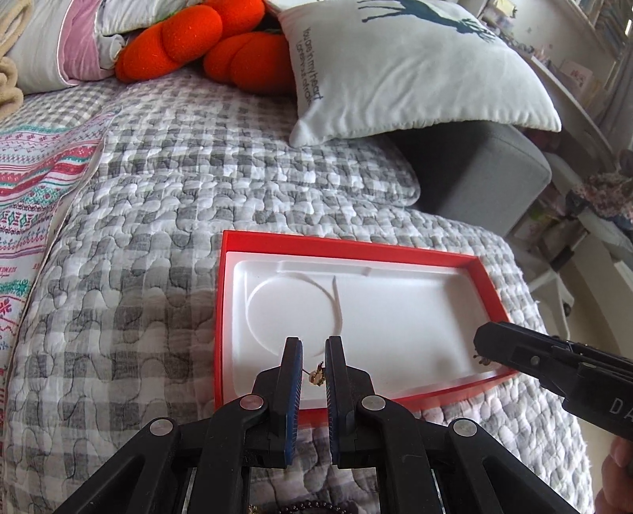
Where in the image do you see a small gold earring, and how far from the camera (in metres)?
[316,377], 0.122 metres

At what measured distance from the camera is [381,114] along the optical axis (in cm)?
32.4

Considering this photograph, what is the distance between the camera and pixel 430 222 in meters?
0.320

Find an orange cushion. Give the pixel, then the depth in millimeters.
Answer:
(205,43), 410 millimeters

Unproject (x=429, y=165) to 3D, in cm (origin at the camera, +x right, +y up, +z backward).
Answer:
(16.5, 14.8, -39.1)

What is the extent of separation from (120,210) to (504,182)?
1.499 ft

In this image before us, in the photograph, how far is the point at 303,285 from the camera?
0.166 metres

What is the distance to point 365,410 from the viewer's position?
0.247ft

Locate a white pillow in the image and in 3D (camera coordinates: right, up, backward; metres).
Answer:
(415, 67), at (0.121, 0.246, -0.287)

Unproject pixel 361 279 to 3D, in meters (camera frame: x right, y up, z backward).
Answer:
(0.027, -0.009, -0.178)

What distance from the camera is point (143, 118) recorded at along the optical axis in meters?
0.323

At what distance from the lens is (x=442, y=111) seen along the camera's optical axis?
0.308 m

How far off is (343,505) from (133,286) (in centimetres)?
18.6

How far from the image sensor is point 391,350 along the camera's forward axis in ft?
0.507

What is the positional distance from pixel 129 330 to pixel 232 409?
11.8cm

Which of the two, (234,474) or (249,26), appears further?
(249,26)

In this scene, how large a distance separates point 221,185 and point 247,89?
0.320 metres

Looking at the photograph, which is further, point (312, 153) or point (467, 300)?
point (312, 153)

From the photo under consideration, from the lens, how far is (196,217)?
0.218 metres

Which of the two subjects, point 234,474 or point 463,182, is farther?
point 463,182
